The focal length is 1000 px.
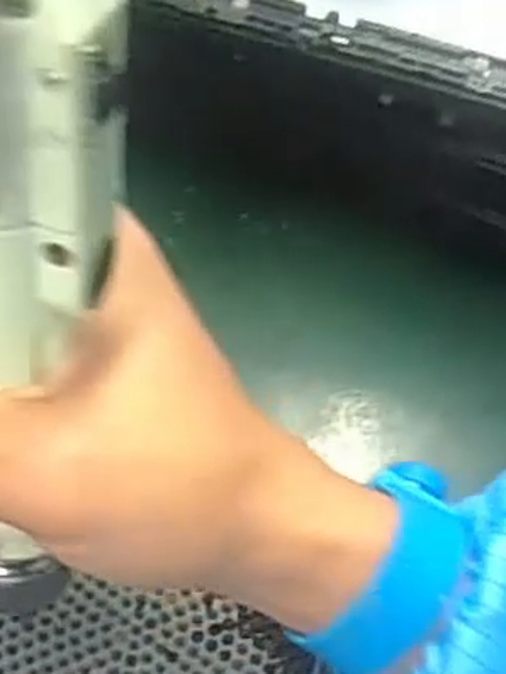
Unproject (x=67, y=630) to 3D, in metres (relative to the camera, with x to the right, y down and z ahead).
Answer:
(-0.058, 0.092, 0.307)

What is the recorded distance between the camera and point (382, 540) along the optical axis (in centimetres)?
21.9

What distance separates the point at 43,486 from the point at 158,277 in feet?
0.184

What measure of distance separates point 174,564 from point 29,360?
5.2 cm

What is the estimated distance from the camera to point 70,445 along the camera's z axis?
0.181 metres

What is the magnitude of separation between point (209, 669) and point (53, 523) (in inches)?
5.49

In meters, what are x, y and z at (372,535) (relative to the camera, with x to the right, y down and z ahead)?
(0.026, 0.044, 0.218)

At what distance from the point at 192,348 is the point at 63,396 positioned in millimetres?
34

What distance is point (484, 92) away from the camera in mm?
293

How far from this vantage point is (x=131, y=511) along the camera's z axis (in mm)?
188

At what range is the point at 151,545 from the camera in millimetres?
194

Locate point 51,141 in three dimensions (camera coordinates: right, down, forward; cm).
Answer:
(-2.9, -2.8, 15.1)

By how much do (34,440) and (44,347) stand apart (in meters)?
0.017

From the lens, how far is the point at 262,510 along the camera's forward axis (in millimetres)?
204

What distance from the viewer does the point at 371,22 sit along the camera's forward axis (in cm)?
30.5

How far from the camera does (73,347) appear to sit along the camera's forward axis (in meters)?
0.190

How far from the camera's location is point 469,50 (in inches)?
11.76
